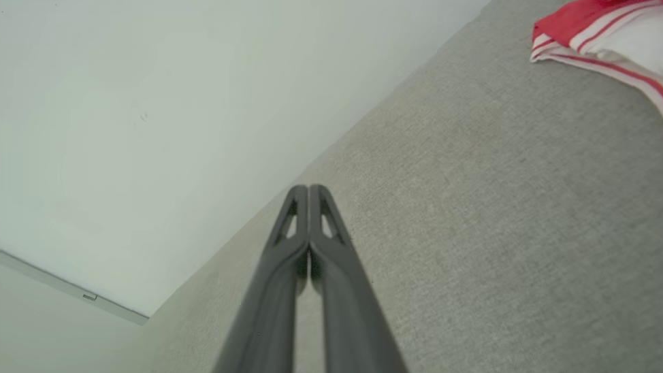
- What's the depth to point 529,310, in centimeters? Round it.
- 17 cm
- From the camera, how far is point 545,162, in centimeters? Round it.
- 21 cm
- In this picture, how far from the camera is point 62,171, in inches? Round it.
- 28 in
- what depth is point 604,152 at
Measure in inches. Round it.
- 7 in
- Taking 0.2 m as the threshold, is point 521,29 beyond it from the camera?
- yes
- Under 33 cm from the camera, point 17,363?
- no
